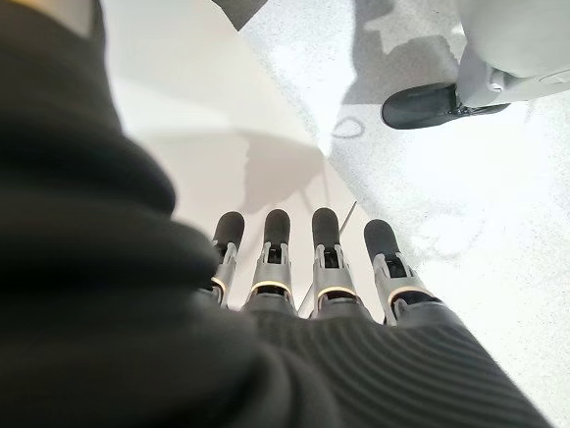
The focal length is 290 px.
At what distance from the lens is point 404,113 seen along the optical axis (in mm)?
501

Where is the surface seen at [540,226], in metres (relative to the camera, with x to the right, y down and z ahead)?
(0.430, 0.021, 0.509)

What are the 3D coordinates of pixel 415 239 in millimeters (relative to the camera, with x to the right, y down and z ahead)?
(248, 48, 568)

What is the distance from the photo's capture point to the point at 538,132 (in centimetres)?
47.7

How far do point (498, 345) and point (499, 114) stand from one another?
42.6 centimetres

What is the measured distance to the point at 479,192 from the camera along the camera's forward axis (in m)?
0.522

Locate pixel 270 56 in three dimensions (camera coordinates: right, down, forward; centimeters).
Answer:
(-2.9, -30.3, 56.7)

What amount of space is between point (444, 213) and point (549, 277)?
0.676ft

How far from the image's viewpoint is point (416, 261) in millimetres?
577

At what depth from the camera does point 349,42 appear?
0.524 metres

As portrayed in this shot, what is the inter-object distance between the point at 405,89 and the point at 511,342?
20.11 inches

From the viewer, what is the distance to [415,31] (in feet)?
1.617

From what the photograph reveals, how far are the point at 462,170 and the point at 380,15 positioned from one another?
297 millimetres

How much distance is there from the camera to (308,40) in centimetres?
54.2

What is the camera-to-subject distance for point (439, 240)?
1.832 feet

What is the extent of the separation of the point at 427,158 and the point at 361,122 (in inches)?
5.22

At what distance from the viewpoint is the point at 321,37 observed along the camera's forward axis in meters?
0.536

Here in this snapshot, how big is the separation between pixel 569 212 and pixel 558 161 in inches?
3.44
